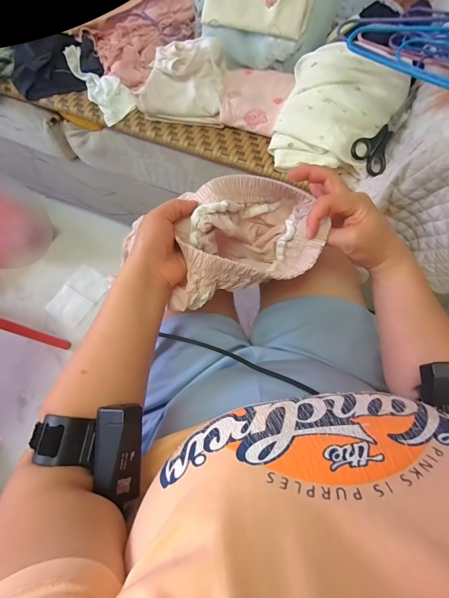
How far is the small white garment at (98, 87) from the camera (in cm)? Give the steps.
Opposite edges: (72, 45), (123, 118)
Actual span ≈ 17.2 cm
Span in the image = √((123 − 72)² + (118 − 45)²) = 89 px
Focal length ≈ 300 px
Depth = focal length × actual span ÷ span in the image = 300 × 17.2 ÷ 89 = 58.0 cm
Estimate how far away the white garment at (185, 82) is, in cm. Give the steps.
Opposite edges: (133, 94), (222, 93)
Actual span ≈ 16.5 cm
Span in the image = √((222 − 133)² + (94 − 93)²) = 89 px
Depth = focal length × actual span ÷ span in the image = 300 × 16.5 ÷ 89 = 55.6 cm
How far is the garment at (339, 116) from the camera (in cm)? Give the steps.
Opposite edges: (329, 42), (283, 172)
Actual span ≈ 22.9 cm
Span in the image = √((329 − 283)² + (172 − 42)²) = 138 px
Depth = focal length × actual span ÷ span in the image = 300 × 22.9 ÷ 138 = 49.8 cm
